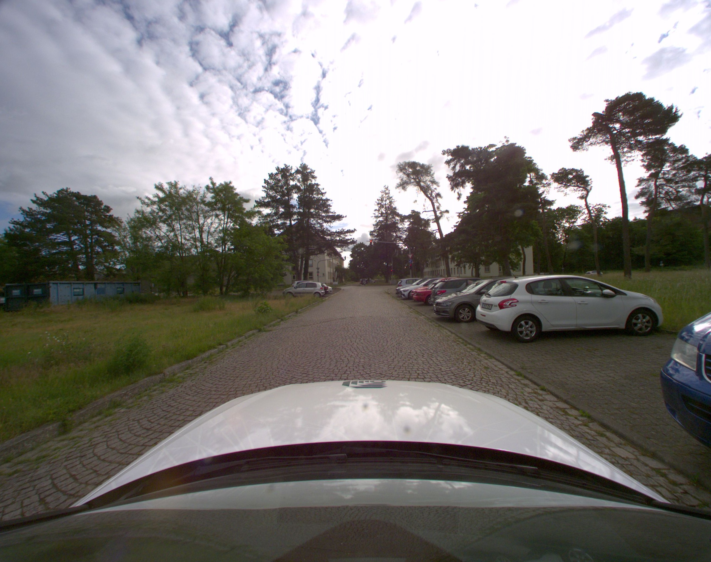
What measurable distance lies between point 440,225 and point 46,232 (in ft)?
205

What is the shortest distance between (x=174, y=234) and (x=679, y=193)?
71.0 metres

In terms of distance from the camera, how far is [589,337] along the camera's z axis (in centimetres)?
604

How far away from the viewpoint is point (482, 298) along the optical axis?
711cm

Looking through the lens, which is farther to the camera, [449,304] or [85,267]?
[85,267]

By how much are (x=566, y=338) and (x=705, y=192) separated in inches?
2169

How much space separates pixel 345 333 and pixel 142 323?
9.23 metres

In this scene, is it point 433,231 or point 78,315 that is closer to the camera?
point 78,315

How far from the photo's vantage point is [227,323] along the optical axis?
891 centimetres

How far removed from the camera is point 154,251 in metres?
22.5

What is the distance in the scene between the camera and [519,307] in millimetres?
6105

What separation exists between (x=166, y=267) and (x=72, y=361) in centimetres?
2023

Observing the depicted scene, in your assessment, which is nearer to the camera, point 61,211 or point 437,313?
point 437,313

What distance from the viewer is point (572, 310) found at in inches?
239

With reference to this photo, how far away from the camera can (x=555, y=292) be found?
20.1 ft

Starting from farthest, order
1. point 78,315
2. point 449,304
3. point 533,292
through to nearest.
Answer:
point 78,315, point 449,304, point 533,292

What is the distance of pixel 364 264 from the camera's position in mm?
79774

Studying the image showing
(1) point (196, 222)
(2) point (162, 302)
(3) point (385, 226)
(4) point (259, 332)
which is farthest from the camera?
(3) point (385, 226)

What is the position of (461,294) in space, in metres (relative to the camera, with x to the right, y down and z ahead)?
(3.51, 0.50, 9.27)

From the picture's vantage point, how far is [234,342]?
715 centimetres

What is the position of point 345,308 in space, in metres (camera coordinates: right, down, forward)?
(-0.80, 1.51, 14.08)

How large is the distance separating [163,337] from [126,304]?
15261 millimetres

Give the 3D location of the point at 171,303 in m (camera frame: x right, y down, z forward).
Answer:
(-12.80, 1.62, 17.99)
